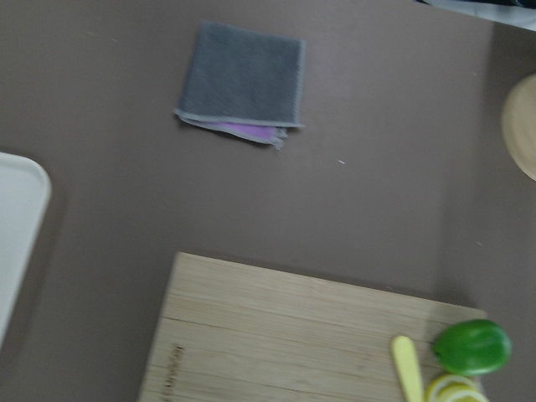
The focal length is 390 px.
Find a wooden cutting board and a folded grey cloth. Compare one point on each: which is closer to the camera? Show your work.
Wooden cutting board: pixel (294, 335), depth ~ 38.3 cm
Folded grey cloth: pixel (243, 79), depth ~ 43.3 cm
Compare the depths: 38.3 < 43.3
Closer: wooden cutting board
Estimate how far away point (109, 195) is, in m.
0.404
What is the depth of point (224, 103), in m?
0.426
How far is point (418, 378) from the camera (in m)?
0.381
